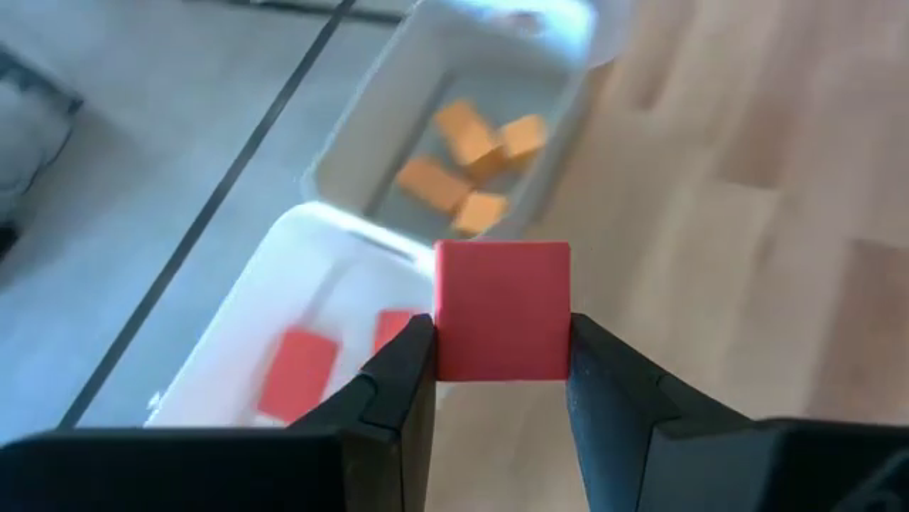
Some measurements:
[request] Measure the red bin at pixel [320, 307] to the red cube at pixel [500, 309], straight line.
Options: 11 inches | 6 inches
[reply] 11 inches
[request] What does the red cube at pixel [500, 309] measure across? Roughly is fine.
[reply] 1 inch
